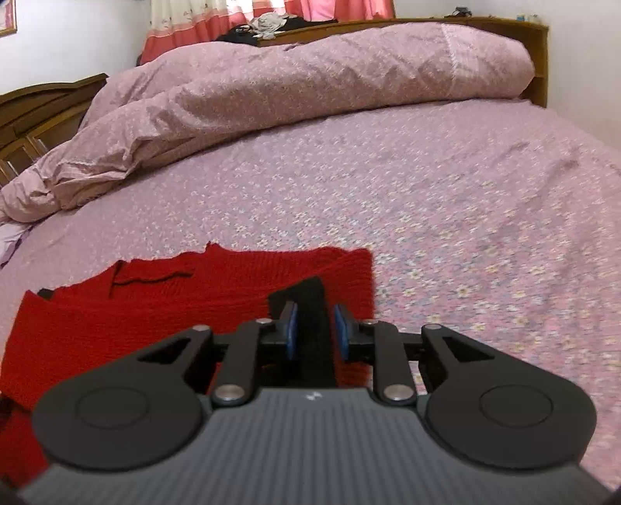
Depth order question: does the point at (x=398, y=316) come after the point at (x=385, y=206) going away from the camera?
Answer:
No.
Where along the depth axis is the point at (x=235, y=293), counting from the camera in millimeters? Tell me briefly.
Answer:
It's roughly 203 mm from the lens.
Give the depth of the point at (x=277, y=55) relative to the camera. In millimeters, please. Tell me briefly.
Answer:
About 578 mm from the camera.
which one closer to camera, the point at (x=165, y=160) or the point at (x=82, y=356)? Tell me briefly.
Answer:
The point at (x=82, y=356), by the look of it.
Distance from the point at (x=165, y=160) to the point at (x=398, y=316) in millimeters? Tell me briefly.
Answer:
About 630 mm apart.
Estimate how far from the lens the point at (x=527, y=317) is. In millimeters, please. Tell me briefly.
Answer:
Close to 159 mm.
